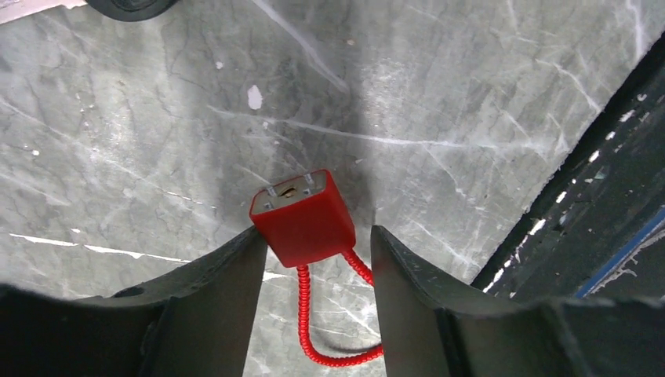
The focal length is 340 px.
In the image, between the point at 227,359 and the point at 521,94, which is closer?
the point at 227,359

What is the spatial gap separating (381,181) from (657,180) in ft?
0.439

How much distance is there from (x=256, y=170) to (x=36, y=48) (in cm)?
7.7

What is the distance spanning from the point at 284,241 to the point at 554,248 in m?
0.143

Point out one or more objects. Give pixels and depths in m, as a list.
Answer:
- red lock [304, 216]: 0.129 m

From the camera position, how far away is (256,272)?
0.430ft

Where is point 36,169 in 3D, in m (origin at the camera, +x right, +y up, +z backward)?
(-0.110, 0.008, -0.125)

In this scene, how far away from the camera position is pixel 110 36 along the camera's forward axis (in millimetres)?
104

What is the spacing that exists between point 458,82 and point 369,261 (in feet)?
0.301

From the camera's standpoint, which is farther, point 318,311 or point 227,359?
point 318,311

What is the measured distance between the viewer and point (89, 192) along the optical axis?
132 mm

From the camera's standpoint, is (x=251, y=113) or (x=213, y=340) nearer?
(x=213, y=340)

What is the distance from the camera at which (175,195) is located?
0.450 ft

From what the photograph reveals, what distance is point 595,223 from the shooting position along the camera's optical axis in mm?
170

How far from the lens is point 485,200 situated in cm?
15.6

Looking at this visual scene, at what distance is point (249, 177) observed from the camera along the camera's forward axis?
13.6cm

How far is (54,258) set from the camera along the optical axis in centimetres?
14.8

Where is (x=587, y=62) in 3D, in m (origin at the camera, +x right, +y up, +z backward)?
(0.095, 0.048, -0.125)
